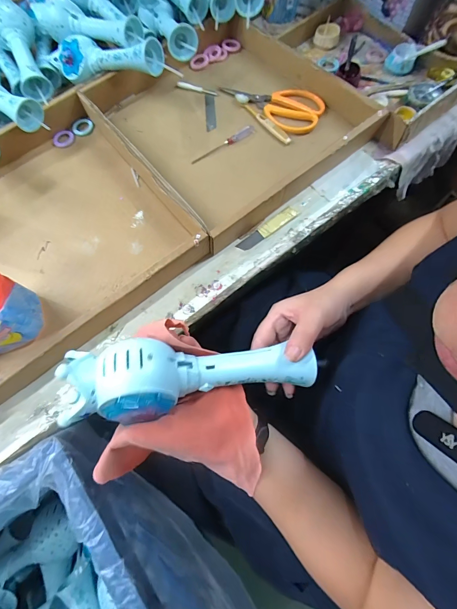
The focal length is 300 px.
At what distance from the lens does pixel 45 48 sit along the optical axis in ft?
1.582

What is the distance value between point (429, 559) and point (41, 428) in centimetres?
38.1

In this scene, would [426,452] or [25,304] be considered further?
[25,304]

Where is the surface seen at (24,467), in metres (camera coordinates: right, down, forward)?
(-0.231, 0.178, 0.340)

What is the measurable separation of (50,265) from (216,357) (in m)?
0.298

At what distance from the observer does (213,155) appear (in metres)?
0.475

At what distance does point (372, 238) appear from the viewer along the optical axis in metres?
0.909

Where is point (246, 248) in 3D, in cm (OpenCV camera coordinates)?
(2.2, -8.7, 44.4)

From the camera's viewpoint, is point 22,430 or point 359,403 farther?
point 22,430

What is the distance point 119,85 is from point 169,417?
1.795ft

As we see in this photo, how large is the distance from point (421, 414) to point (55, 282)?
437mm

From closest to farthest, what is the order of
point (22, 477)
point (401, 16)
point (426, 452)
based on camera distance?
point (426, 452) < point (22, 477) < point (401, 16)

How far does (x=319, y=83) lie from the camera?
490 mm

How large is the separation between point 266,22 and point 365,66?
0.671 feet

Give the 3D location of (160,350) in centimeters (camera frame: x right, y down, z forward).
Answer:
(-6.3, 3.8, 27.1)

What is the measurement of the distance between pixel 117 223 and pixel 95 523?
1.210ft

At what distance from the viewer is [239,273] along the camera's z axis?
434 mm

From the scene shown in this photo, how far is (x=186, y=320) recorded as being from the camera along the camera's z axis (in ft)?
1.355

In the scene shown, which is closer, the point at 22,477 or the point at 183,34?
the point at 22,477

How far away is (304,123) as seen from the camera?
49.3 centimetres

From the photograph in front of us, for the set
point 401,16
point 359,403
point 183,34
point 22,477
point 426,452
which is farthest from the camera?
point 401,16

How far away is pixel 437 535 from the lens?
0.213 m

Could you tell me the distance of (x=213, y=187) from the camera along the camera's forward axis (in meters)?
0.459
